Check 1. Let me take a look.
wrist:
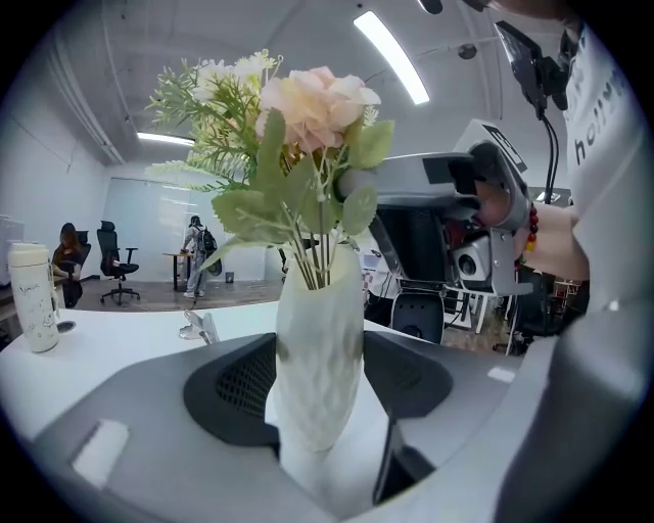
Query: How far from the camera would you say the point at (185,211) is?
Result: ~2.84m.
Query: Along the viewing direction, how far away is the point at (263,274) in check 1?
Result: ~4.38m.
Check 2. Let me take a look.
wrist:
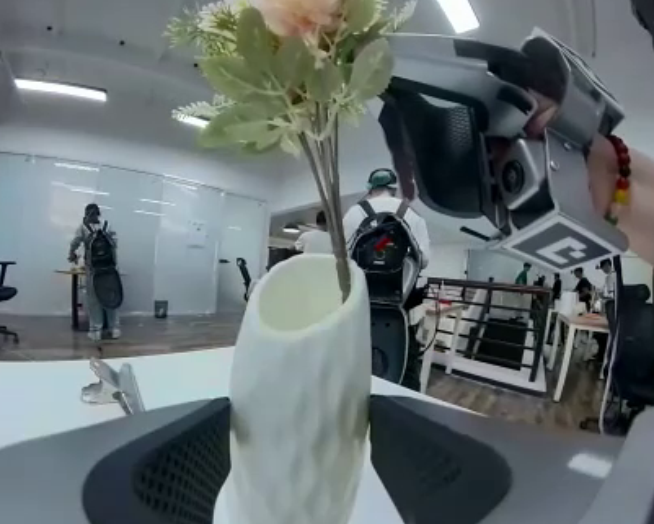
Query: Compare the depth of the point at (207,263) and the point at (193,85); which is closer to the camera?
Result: The point at (193,85).
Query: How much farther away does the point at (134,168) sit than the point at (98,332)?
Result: ~1.19m.
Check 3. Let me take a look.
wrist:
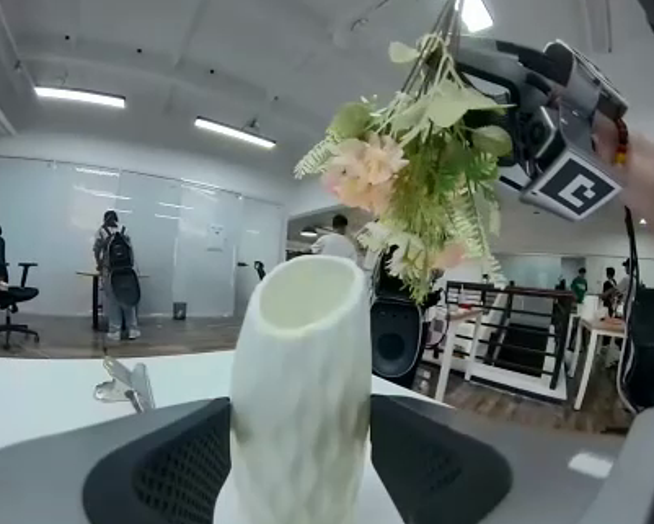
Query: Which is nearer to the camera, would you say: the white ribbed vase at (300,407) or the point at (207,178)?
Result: The white ribbed vase at (300,407).
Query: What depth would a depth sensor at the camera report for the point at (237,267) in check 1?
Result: ~3.83m.
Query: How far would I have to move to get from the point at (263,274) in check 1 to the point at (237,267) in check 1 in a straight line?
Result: ~0.79m.
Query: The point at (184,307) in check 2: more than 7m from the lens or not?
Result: Nope.
